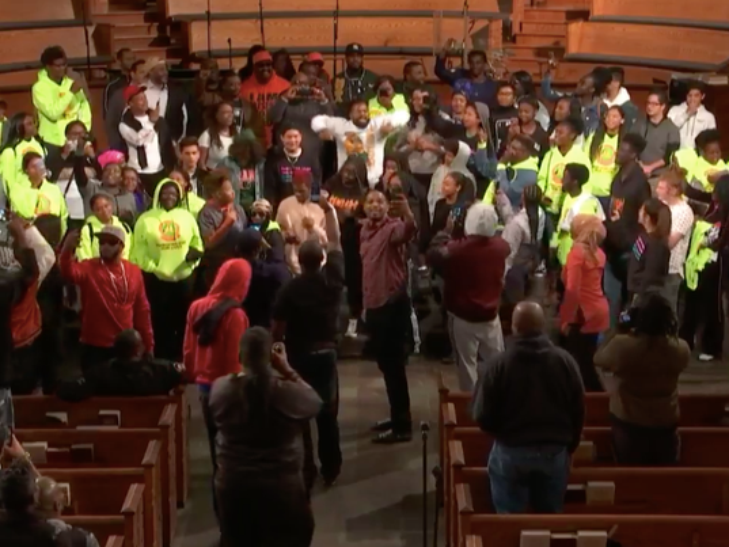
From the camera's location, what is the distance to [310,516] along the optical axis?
5304 mm

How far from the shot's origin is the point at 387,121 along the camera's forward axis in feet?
33.3

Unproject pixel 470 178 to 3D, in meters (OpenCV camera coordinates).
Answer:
(0.68, -0.61, 8.45)

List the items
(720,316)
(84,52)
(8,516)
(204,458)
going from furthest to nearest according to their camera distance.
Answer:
(84,52) > (720,316) > (204,458) > (8,516)

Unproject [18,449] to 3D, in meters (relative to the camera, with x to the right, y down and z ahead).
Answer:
(-1.39, 0.71, 5.25)

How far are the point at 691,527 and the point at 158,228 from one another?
4.49 meters

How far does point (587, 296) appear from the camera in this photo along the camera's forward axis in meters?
7.80

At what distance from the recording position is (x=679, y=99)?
39.1 feet

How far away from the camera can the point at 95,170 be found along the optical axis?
978 centimetres

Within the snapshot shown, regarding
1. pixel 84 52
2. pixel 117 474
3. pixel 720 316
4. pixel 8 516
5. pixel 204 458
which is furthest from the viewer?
pixel 84 52

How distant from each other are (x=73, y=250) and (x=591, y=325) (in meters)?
3.08

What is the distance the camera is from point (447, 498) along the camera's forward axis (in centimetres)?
641

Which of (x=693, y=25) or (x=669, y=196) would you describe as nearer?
(x=669, y=196)

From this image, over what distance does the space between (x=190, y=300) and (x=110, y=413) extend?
2.52 meters

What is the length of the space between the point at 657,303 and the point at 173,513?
2682mm

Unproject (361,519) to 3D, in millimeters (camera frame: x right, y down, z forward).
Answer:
(-14, 1275, 6816)

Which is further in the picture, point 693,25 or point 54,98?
point 693,25

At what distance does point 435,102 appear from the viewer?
10.7 m

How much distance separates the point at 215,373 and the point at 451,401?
123cm

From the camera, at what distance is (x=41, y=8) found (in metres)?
14.5

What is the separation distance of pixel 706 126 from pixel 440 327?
10.4 ft

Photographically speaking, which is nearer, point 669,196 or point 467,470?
point 467,470

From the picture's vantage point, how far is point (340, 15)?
1476cm
